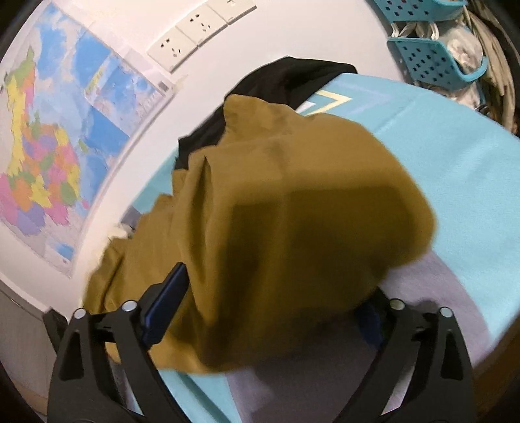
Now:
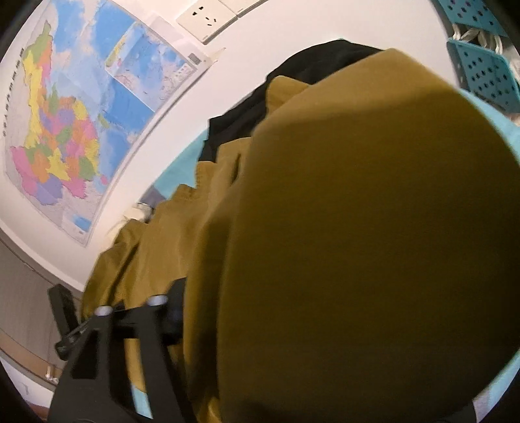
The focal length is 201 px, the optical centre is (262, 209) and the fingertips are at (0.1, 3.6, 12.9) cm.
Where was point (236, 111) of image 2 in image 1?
[200, 130]
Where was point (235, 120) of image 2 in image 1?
[200, 136]
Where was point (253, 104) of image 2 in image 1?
[214, 122]
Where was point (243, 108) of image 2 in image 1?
[206, 126]
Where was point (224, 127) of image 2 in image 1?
[192, 143]
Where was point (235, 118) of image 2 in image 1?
[200, 135]
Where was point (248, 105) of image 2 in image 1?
[210, 123]
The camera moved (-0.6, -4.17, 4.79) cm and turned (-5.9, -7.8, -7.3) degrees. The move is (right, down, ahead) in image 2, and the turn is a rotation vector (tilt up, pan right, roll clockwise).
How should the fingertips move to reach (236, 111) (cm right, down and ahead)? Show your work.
Same point in image 1: (200, 130)
Lens distortion: small
Corrected for the turn = (200, 130) rotated by (5.9, 7.8, 7.3) degrees = (239, 102)
Disparity in y = 102 - 111 = -9 px, too small to triangulate
Estimated depth ~ 29.9 cm
Right of the camera ~ -4.1 cm
Down from the camera ~ -15.9 cm
Offset = (right, down, depth) - fingertips = (-4.1, -15.9, 29.9) - (0.1, 3.6, 12.9) = (-4.2, -19.5, 17.0) cm
Between the fingers? no
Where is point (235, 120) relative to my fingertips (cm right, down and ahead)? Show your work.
Same point in image 1: (200, 136)
Lens distortion: too large to triangulate
Estimated depth ~ 29.9 cm
Right of the camera ~ -4.3 cm
Down from the camera ~ -14.2 cm
Offset = (right, down, depth) - fingertips = (-4.3, -14.2, 29.9) - (0.1, 3.6, 12.9) = (-4.4, -17.8, 17.0) cm
Between the fingers? no
